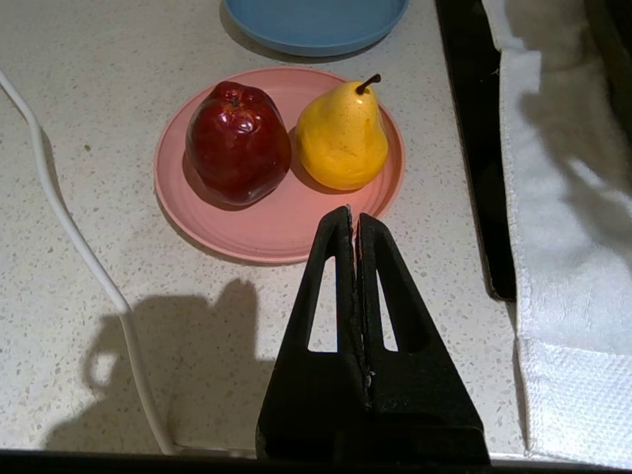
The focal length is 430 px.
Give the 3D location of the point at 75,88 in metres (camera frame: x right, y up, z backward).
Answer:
(-0.220, 0.136, -0.387)

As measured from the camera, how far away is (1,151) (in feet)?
1.139

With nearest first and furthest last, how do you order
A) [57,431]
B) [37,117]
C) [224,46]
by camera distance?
[57,431]
[37,117]
[224,46]

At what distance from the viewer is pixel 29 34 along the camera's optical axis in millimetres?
423

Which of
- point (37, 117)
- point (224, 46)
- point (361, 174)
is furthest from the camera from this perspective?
point (224, 46)

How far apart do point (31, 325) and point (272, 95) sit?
260 mm

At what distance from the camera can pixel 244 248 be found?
11.98 inches

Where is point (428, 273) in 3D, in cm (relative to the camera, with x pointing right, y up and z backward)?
(8.1, -2.7, -31.4)

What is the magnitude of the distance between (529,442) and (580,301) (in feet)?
0.341

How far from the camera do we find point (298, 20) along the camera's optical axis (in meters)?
0.461

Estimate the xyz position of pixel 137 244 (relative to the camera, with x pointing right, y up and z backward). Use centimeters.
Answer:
(-13.1, -0.6, -31.1)

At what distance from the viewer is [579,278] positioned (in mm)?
305

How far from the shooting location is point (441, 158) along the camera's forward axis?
37.1 centimetres

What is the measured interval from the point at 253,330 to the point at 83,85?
0.286m

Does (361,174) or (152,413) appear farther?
(361,174)

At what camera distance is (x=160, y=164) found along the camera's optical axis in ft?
1.055

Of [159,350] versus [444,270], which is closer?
[159,350]

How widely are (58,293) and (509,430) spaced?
1.008ft

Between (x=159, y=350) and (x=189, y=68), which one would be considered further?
(x=189, y=68)

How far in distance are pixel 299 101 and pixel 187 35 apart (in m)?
0.154

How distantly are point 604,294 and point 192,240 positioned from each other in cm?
29.4

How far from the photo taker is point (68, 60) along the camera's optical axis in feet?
1.334

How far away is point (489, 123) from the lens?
0.388 metres
